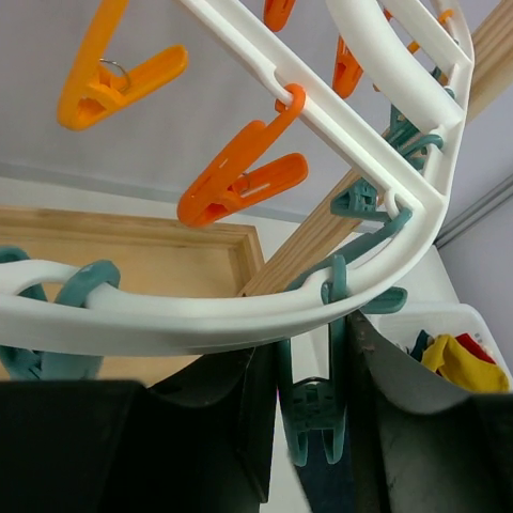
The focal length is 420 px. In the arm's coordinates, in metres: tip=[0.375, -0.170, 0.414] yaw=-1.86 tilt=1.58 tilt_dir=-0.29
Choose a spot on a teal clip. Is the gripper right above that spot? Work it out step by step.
Teal clip: at (26, 363)
Where the gripper would land: (308, 310)
Gap right in the picture ≈ -0.074 m
Gap up in the picture ≈ -0.045 m
Picture right, in the arm's axes = (cos(yaw), sin(yaw)) = (cos(-1.86), sin(-1.86)) = (-0.285, -0.958)
Picture up, in the arm's axes = (-sin(yaw), cos(yaw)) = (0.958, -0.285)
Move = gap right · picture right + gap up · picture up = -0.074 · (-0.285, -0.958) + (-0.045) · (0.958, -0.285) = (-0.022, 0.084) m
Goal = tip + move = (0.375, -0.170) + (-0.022, 0.084) = (0.353, -0.086) m
Distance to move = √((-0.022)² + 0.084²) = 0.087 m
Lined up (within 0.02 m)? 0.087 ≥ 0.02, so no
